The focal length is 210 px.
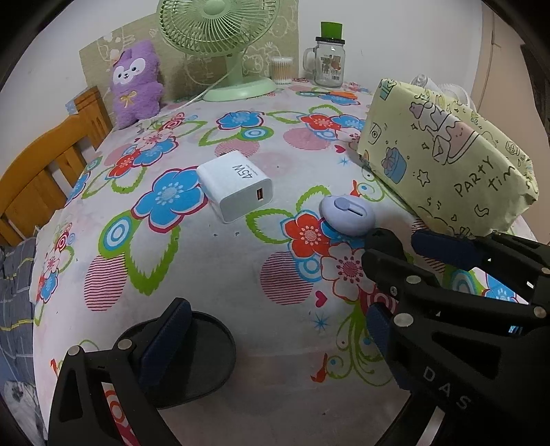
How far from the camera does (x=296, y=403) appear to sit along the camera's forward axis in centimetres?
8.9

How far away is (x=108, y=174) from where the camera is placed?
230 mm

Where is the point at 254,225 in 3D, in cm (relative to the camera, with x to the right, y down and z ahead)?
(-1.7, -1.1, 16.1)

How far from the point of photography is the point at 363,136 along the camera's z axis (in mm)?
179

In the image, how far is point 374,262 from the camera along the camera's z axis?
4.29 inches

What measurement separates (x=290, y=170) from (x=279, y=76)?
408mm

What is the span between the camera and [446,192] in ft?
0.390

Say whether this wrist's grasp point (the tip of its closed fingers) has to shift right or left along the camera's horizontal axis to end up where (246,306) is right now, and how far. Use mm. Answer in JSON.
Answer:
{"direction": "left", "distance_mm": 19}

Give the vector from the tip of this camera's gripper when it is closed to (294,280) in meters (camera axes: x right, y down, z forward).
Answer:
(0.011, -0.009, 0.004)

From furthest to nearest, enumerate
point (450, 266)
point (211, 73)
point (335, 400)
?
point (211, 73) → point (450, 266) → point (335, 400)

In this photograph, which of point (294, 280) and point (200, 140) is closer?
point (294, 280)

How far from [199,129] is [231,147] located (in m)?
0.094

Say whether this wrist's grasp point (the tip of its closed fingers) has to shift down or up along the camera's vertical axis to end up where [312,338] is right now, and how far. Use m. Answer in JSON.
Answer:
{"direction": "down", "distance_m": 0.023}

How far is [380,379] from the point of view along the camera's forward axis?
0.093 m

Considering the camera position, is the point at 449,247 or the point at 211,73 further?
the point at 211,73

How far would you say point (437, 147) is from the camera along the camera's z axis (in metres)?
0.111

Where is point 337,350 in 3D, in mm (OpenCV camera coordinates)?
(35, 64, 107)

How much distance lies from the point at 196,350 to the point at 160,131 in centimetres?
35.6

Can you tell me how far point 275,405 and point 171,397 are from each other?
5.8cm

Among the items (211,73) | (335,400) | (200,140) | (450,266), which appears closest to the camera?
(335,400)

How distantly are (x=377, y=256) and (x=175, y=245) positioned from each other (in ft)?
0.466

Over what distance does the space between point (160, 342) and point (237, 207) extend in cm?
11.1

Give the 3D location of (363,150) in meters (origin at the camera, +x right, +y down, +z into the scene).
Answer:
(0.087, -0.091, 0.189)

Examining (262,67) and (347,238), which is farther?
(262,67)

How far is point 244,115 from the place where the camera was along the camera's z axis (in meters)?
0.297

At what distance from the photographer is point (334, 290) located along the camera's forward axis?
0.420ft

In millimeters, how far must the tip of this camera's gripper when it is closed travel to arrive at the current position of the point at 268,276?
13
